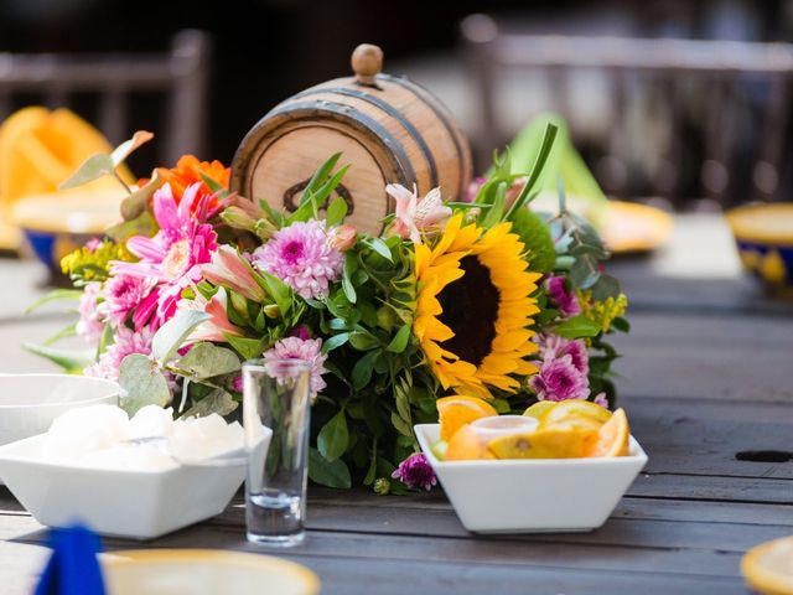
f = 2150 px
[request] Does the clear drinking glass measure wider than 0.6 in across?
[reply] Yes.
[request] Estimate, in the real 3D scene, the distance from the white ceramic bowl near (534, 489) to the citrus wedge near (542, 444). [inches]
[reply] 1.0
[request] Depth-wise, which is further back, the citrus wedge near (542, 444) or the yellow plate near (633, 227)?
[reply] yellow plate
[request] Please compute the straight-line distance between the clear drinking glass near (275, 449) and the yellow plate near (633, 227). [inches]
[reply] 52.8
[request] wondering how long the clear drinking glass is
[inches]
[reply] 3.9
